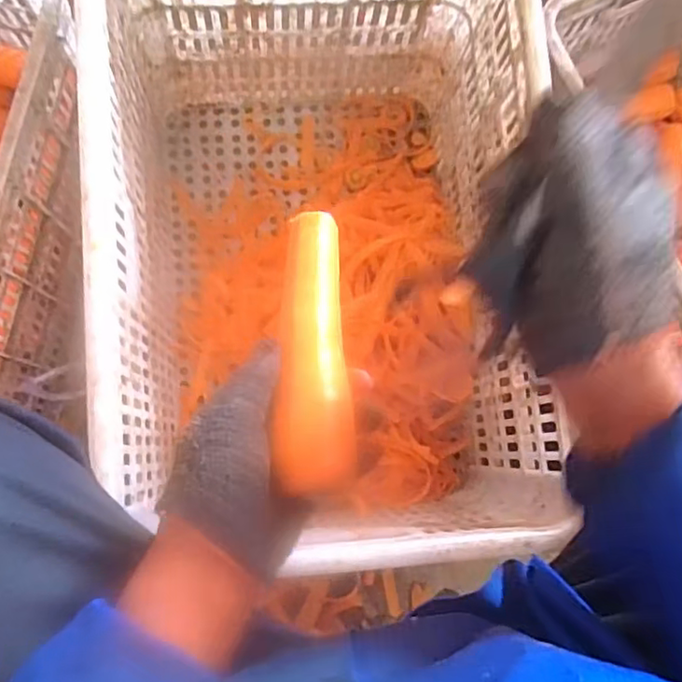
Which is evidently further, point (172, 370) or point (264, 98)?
point (264, 98)

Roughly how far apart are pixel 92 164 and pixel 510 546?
18.80 inches

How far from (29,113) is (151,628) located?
512 millimetres

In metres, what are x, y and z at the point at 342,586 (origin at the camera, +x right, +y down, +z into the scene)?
(0.002, 0.314, 0.751)

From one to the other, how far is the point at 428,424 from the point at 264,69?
0.511 metres

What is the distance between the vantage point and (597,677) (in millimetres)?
233

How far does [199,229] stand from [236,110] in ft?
0.608

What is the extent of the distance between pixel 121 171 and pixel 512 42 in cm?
40.1

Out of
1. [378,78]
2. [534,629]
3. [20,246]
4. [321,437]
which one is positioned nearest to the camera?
[321,437]

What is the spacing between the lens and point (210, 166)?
84.7 centimetres

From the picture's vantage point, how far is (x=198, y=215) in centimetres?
82.9

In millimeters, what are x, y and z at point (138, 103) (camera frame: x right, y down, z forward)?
(-234, -272, 698)

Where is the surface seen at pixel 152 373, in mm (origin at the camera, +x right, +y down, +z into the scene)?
(-209, 37, 657)

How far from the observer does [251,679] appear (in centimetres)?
27.6

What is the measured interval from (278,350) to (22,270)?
42.5 centimetres

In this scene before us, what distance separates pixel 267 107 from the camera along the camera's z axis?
882mm

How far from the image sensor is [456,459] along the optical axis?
812 mm

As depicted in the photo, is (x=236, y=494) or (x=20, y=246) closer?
(x=236, y=494)

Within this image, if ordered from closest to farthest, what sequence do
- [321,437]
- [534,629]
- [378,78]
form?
1. [321,437]
2. [534,629]
3. [378,78]

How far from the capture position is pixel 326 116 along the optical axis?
882mm

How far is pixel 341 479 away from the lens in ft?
1.078

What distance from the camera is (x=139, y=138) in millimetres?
688

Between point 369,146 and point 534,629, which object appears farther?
point 369,146
